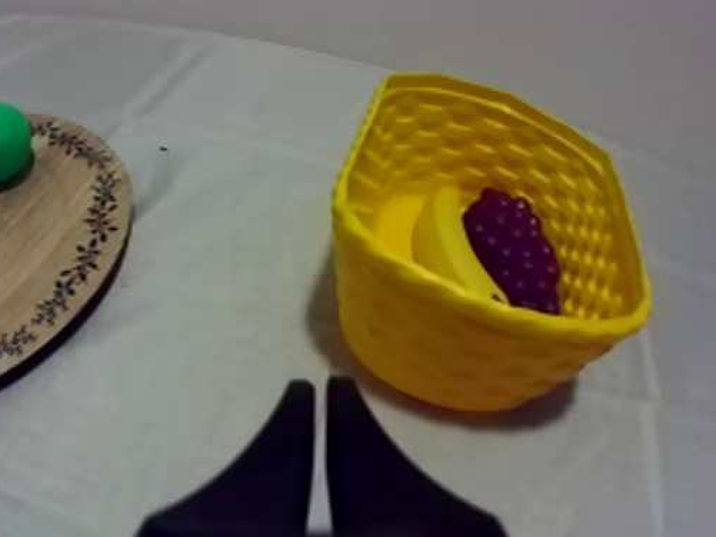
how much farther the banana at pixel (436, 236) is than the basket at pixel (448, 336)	12.2 cm
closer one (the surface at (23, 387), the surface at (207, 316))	the surface at (23, 387)
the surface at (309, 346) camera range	32.4 cm
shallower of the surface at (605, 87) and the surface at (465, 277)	the surface at (465, 277)
